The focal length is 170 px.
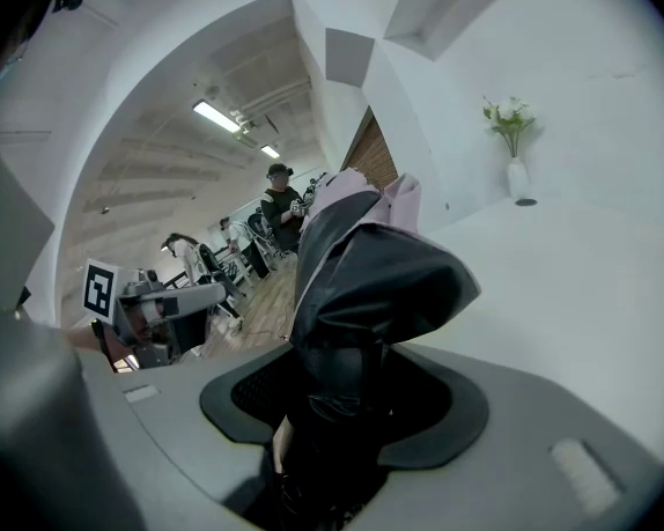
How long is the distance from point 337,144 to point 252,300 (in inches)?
119.26

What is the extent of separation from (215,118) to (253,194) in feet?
9.118

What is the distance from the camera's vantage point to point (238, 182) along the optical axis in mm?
4462

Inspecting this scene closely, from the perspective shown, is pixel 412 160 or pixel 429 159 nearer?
pixel 429 159

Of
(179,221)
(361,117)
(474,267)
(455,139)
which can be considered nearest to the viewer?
(474,267)

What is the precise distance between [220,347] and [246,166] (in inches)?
183.52

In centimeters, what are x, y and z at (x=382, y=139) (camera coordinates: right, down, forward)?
(42.2, -107.5, 124.3)

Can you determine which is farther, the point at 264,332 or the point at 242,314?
the point at 242,314

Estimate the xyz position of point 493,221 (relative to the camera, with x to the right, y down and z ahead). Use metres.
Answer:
(0.410, -0.108, 0.335)

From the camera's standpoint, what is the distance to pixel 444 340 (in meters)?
0.177

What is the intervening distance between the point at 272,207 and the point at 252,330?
1.503 meters

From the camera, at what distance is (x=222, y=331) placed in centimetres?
236.3

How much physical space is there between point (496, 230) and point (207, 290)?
54.8cm

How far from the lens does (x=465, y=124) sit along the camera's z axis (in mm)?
427

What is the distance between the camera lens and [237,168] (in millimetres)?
4305

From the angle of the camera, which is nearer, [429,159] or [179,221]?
[429,159]

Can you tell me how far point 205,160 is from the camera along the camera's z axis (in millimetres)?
3671

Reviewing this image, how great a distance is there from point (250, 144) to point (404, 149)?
4.032 meters

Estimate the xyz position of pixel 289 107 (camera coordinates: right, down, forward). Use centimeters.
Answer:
(-92.0, -328.0, 279.4)

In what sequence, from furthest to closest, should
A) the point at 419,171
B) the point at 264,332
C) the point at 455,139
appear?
the point at 264,332 > the point at 419,171 > the point at 455,139

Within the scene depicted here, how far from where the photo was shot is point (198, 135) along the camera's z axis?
8.603 ft

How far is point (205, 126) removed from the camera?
245.9 centimetres

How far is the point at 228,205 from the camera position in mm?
4642
